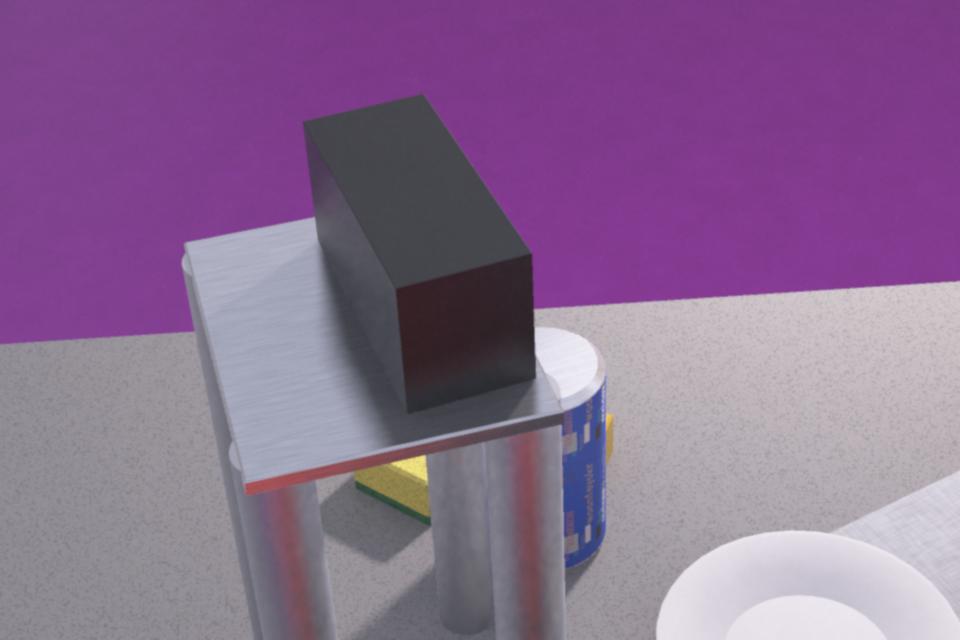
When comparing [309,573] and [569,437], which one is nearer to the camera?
[309,573]

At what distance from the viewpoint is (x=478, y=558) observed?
0.859 m

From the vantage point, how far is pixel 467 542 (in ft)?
2.785

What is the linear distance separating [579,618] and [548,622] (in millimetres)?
190

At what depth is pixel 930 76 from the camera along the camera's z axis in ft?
9.378

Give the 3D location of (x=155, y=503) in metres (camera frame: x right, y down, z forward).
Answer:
(-0.184, 0.104, 0.978)

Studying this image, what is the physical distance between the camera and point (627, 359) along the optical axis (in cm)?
105.8

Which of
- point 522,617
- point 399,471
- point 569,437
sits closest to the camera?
point 522,617

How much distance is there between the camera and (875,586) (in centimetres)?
88.9

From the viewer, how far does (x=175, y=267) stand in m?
2.536

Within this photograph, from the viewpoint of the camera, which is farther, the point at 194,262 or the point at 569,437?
the point at 569,437

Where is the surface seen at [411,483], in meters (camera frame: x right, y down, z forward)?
(-0.037, 0.089, 0.940)

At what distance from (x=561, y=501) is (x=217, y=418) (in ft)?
0.576

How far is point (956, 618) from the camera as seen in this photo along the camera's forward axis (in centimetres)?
86.1

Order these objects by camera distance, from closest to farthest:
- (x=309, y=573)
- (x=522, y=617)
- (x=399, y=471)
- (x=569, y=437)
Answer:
(x=309, y=573) → (x=522, y=617) → (x=569, y=437) → (x=399, y=471)

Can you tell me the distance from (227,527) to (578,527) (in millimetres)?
201

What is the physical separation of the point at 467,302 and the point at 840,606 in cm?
36.4

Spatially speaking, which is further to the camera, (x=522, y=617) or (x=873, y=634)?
(x=873, y=634)

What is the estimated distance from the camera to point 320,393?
0.653 meters

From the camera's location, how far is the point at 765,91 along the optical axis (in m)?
2.845

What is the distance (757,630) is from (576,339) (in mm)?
175

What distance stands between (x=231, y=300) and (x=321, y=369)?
0.199 ft

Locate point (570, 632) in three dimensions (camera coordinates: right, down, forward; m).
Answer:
(0.047, 0.162, 0.889)
